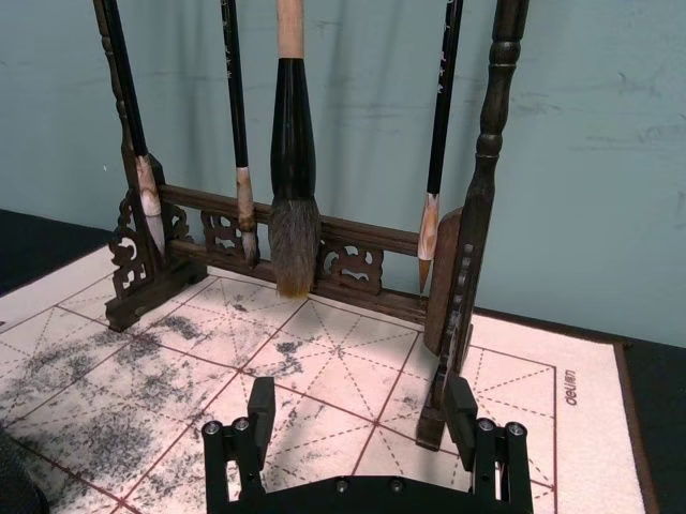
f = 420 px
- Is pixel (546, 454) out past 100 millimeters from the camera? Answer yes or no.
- Yes.
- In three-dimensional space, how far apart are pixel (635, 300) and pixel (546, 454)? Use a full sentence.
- The actual distance between pixel (635, 300) and pixel (546, 454) is close to 165 millimeters.
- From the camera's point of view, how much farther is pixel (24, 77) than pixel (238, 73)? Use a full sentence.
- From the camera, pixel (24, 77) is more distant than pixel (238, 73) by 219 millimeters.
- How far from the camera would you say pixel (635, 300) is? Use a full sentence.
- Pixel (635, 300) lies at roughly 324 millimeters from the camera.
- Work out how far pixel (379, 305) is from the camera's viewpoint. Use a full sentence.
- From where the picture was taken, pixel (379, 305) is about 268 millimeters away.
